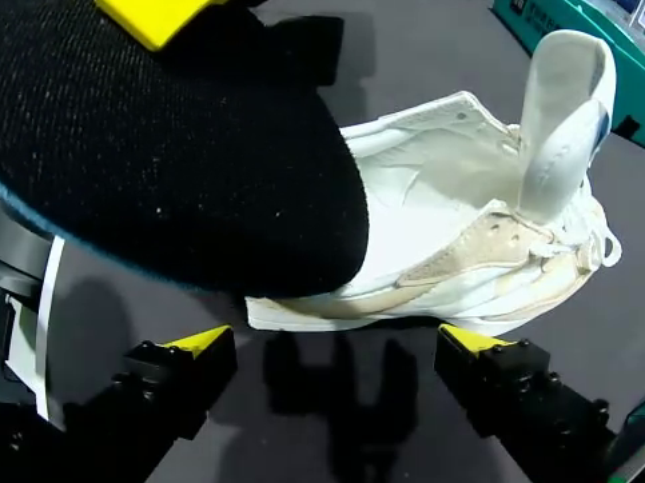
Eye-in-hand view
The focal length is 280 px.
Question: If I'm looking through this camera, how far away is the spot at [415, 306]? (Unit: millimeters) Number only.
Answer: 108

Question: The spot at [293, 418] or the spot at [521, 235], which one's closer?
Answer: spot at [521, 235]

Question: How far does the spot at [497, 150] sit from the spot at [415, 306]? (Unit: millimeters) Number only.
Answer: 85

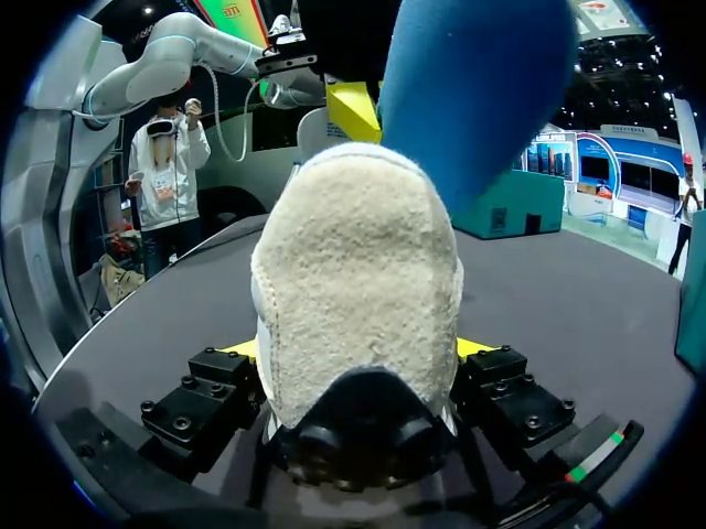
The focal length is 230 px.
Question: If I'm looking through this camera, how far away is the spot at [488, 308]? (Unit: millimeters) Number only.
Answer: 191

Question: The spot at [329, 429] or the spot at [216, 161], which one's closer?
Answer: spot at [329, 429]

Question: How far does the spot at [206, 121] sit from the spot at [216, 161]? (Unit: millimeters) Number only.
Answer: 592

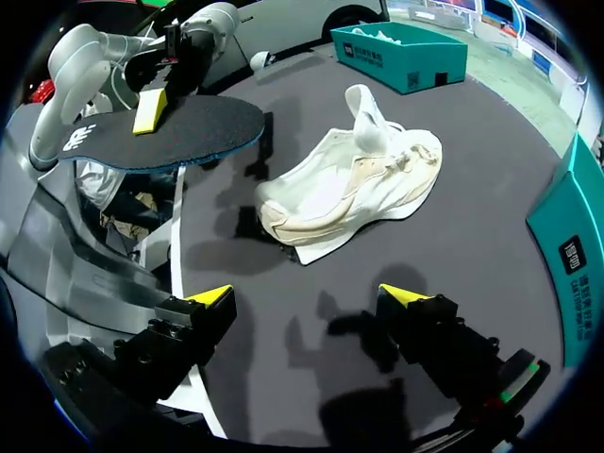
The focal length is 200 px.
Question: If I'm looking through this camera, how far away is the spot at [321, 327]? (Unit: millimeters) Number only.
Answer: 226

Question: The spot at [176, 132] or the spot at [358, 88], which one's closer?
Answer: spot at [176, 132]

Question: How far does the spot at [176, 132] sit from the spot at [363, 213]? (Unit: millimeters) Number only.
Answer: 206

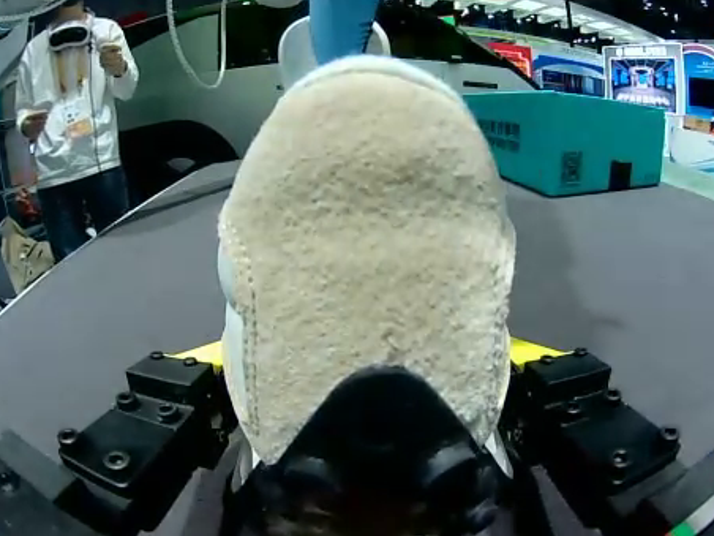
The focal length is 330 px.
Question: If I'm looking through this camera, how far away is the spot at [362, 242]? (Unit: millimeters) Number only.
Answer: 67

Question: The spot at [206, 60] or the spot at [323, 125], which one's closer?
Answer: spot at [323, 125]

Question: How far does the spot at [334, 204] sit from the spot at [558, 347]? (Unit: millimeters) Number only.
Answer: 149

